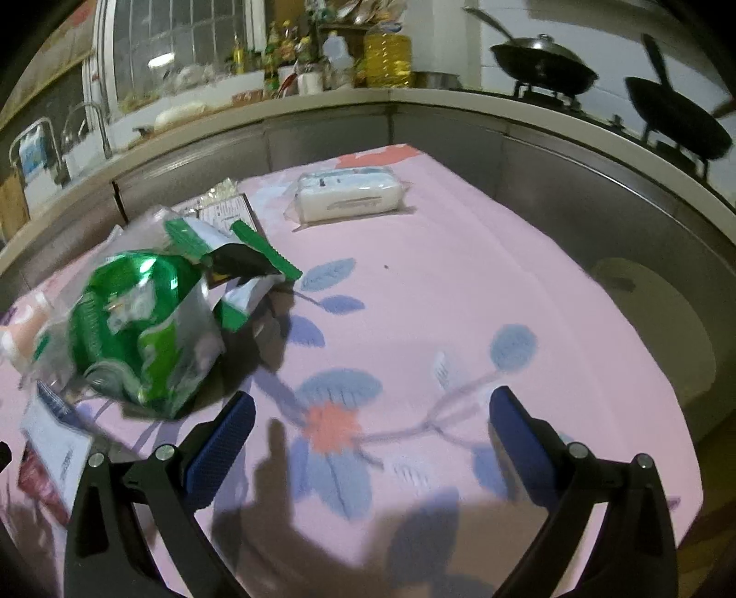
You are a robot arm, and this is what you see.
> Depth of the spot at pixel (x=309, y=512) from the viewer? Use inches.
3.9 inches
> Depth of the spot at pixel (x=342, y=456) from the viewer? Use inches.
4.6 inches
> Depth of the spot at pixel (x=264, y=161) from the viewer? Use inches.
22.5 inches
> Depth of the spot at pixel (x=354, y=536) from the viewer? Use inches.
3.7 inches
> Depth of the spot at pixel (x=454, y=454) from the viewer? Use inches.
4.6 inches
